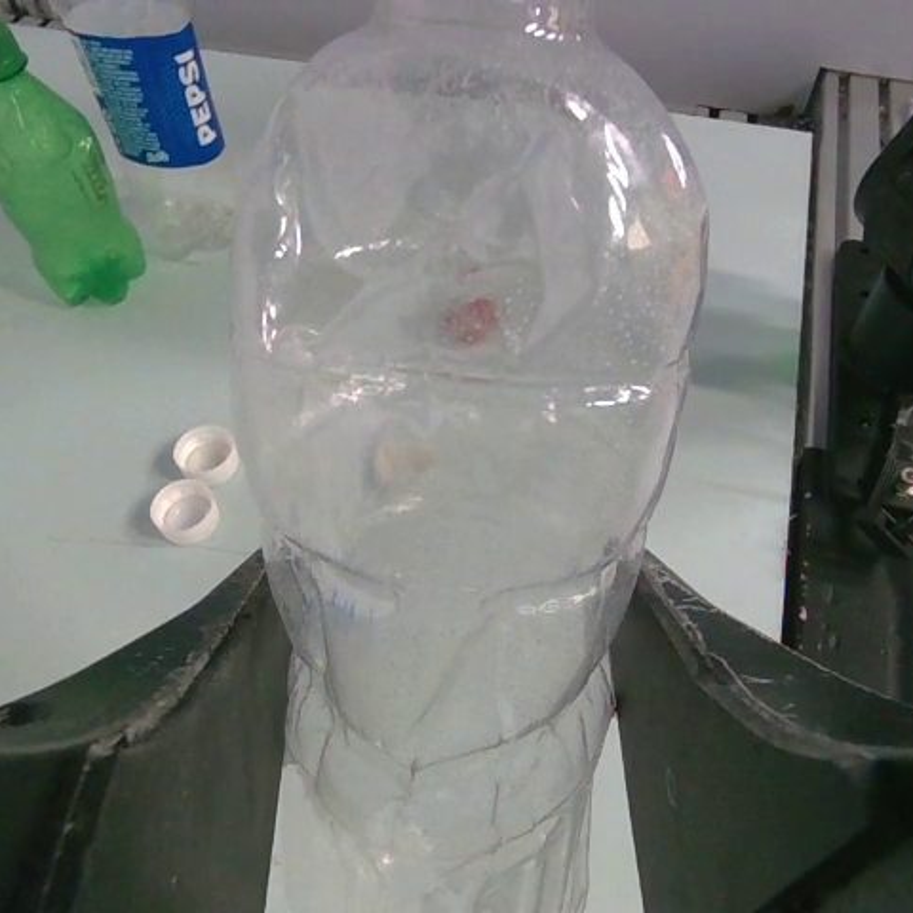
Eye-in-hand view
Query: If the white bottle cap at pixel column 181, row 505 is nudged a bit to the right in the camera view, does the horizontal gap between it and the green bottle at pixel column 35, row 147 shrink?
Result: no
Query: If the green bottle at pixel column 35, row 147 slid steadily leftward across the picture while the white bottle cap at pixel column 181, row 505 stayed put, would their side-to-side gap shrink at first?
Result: no
